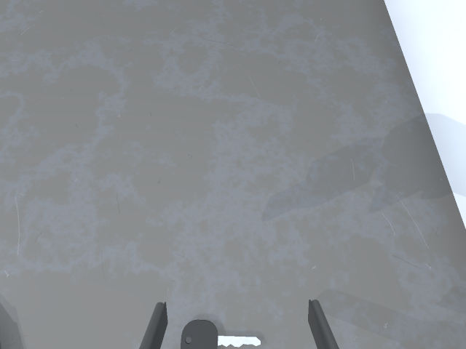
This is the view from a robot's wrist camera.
You're looking through the wrist camera. How would you move to aim straight at the spot at x=413, y=184 (mm)? Number only. Use signs: + is right and down.
Answer:
+152, -37
wrist view, how much up or down to line the jaws with the spot at x=114, y=51 (mm)? Number only. Positive means down.
Answer:
-156
End effector frame, image vertical: up or down toward the key seen at x=210, y=337?
Answer:
down
